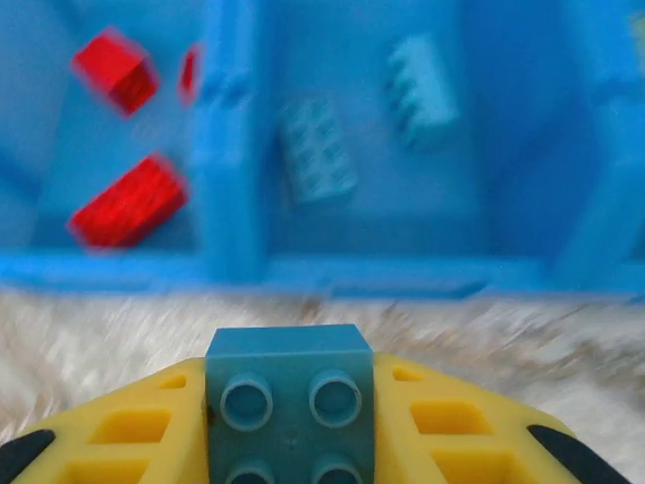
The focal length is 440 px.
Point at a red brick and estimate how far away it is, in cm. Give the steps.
Location: (129, 203)
Edge pixels: (85, 244), (176, 173)
Size in the image = √((176 − 85)² + (244 − 173)²) = 115 px
True size ≈ 6.5 cm
Depth = focal length × true size / size in the image = 440 × 6.5 / 115 = 24.9 cm
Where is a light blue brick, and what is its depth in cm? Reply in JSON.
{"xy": [288, 378], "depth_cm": 7.9}
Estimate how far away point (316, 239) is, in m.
0.26
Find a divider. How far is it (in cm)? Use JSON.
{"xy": [219, 109], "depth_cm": 17.0}
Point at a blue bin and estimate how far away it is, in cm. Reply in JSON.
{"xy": [373, 274], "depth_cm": 20.1}
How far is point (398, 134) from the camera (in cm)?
28.5
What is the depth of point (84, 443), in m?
0.06
